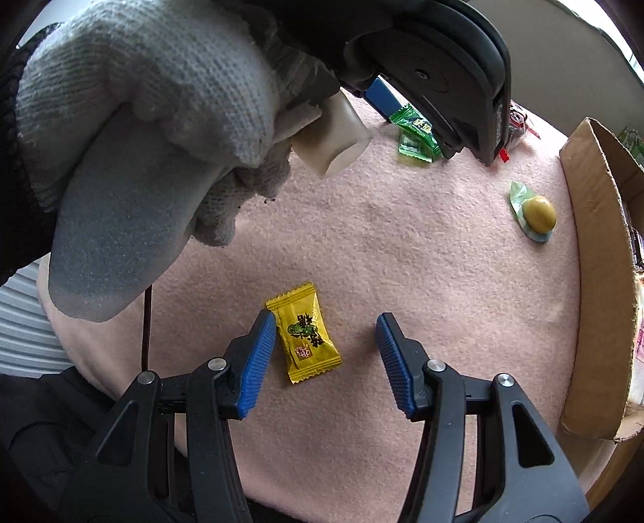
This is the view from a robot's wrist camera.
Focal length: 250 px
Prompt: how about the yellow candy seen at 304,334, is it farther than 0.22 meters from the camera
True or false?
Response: False

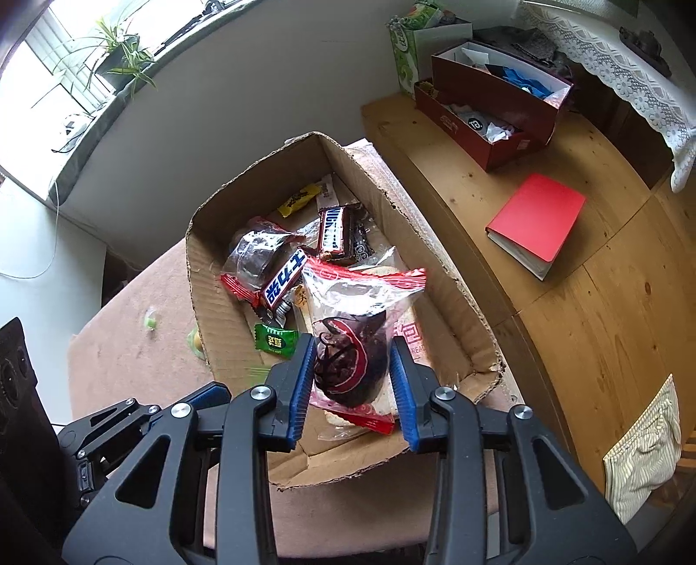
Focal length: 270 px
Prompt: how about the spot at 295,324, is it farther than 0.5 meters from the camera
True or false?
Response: False

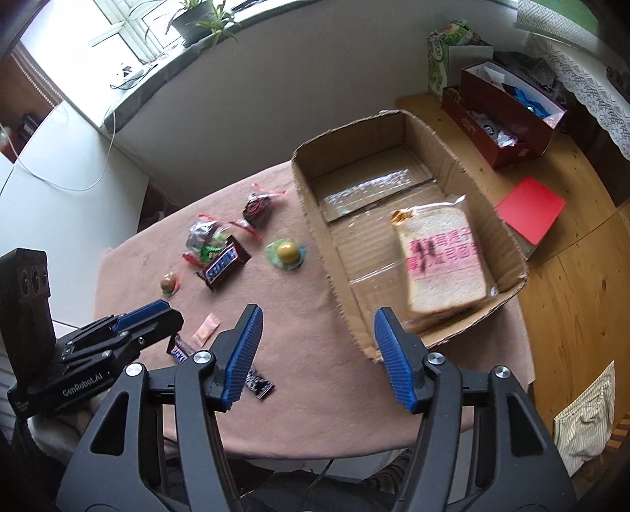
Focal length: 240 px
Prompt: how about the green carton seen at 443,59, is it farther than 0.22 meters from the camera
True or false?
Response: True

